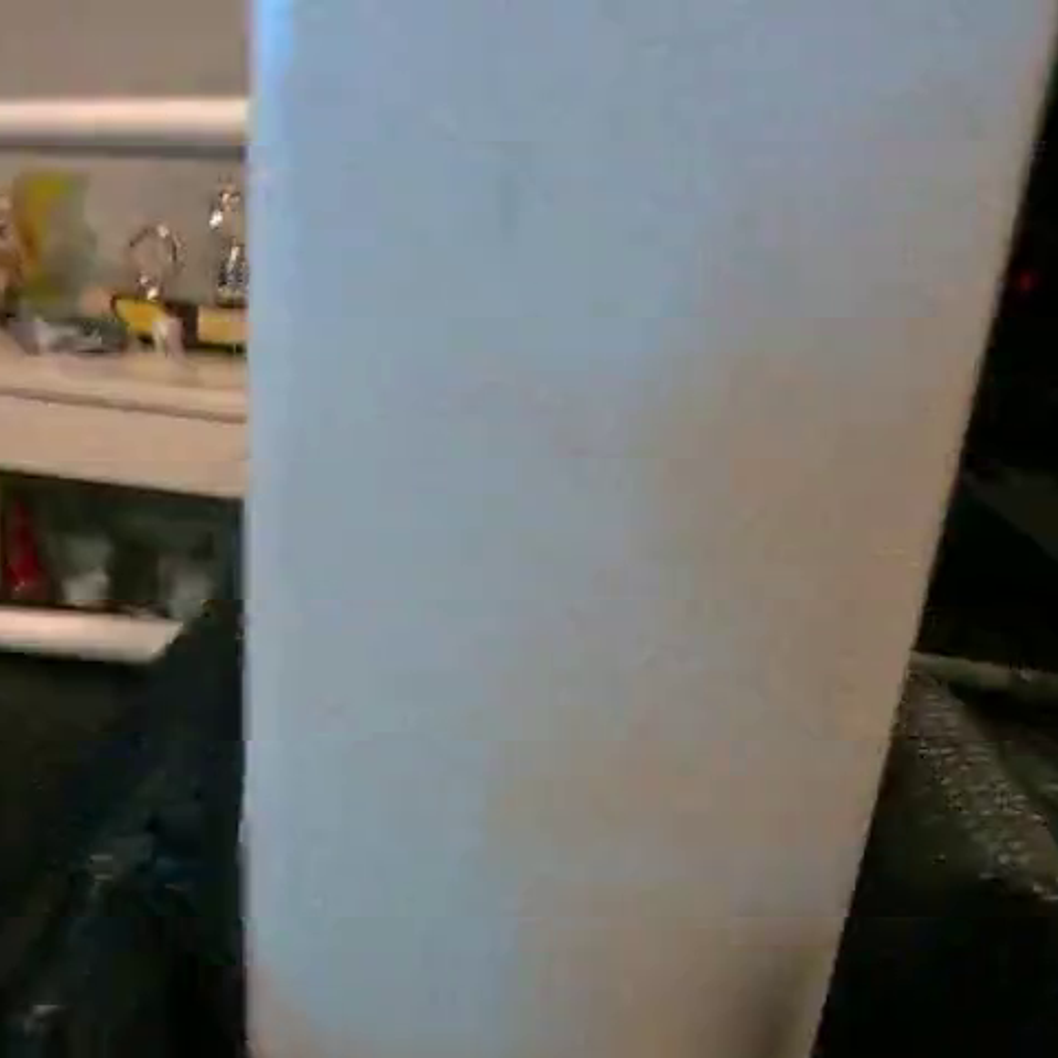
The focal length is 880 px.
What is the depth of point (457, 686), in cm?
5.9
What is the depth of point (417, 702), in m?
0.059
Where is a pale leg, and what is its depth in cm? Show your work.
Location: (624, 532)
Opposite edges: (248, 525), (940, 531)
Size in the image = sqrt((940 - 248)**2 + (531 - 525)**2) = 692 px
Physical size ~ 4.5 cm
Depth = focal length * physical size / size in the image = 880 * 4.5 / 692 = 5.7 cm
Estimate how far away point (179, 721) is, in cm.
7.1
